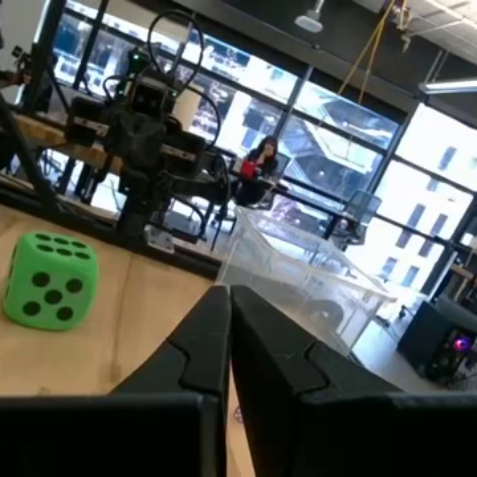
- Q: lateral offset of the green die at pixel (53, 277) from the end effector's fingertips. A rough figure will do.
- 150 millimetres to the left
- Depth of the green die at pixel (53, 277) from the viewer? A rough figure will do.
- 417 millimetres
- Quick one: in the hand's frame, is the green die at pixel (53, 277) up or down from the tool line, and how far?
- 131 millimetres down
